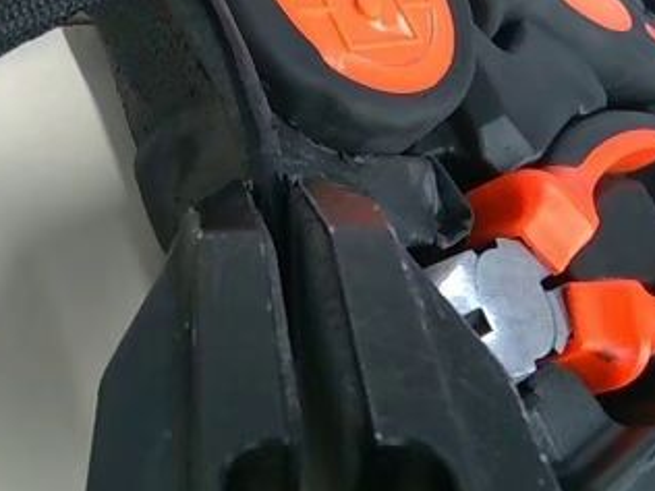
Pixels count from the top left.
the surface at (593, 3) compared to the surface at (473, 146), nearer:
the surface at (473, 146)
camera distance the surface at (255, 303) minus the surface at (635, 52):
-5.5 inches
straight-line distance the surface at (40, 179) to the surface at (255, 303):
2.4 inches
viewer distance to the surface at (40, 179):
4.6 inches
